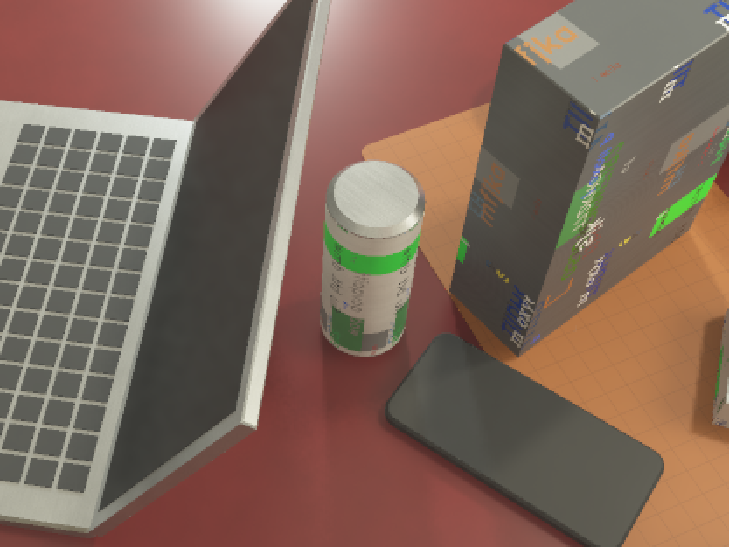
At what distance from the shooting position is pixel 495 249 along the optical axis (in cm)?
65.6

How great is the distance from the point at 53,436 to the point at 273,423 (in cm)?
13.0

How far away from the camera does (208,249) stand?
621 mm

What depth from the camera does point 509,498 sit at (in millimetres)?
652

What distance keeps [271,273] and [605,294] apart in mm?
291

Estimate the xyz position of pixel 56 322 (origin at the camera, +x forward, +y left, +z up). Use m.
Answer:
(0.685, 0.191, -0.031)

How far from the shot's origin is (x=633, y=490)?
654 millimetres

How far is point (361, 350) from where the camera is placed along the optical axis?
2.259ft

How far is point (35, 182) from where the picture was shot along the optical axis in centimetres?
74.4

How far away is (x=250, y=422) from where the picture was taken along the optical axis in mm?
479

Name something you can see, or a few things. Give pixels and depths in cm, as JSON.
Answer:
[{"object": "can", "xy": [369, 256], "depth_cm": 60.4}]

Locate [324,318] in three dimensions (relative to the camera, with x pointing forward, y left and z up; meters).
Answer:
(0.688, 0.025, -0.028)

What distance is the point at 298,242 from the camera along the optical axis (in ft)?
2.44
